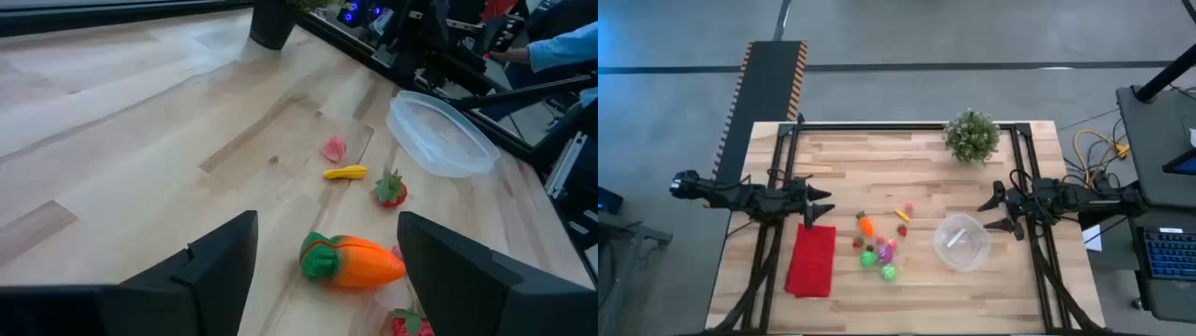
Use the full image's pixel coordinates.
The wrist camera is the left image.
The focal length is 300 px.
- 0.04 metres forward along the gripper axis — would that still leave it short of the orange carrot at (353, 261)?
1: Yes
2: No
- 1
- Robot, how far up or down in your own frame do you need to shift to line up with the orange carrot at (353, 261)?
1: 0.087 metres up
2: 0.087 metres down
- 2
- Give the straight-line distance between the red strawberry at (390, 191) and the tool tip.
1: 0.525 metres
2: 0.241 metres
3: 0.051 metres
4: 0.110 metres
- 2
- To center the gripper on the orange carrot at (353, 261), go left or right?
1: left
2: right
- 2
